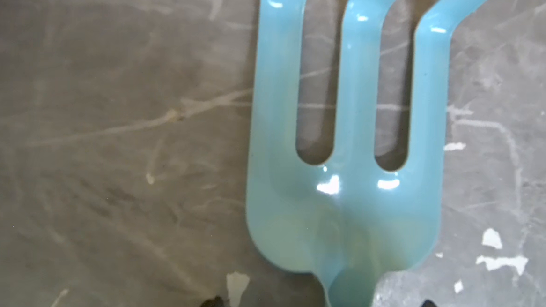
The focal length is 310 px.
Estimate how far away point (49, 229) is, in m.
0.09
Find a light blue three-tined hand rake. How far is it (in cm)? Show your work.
Position in the image: (333, 239)
Endpoints: (249, 154), (440, 201)
Apparent size = √((440 - 249)² + (201 - 154)²) = 197 px
Real size ≈ 6.8 cm
Distance from the camera = focal length × real size / apparent size = 310 × 6.8 / 197 = 10.7 cm
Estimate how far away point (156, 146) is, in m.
0.09
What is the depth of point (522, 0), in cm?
11.7
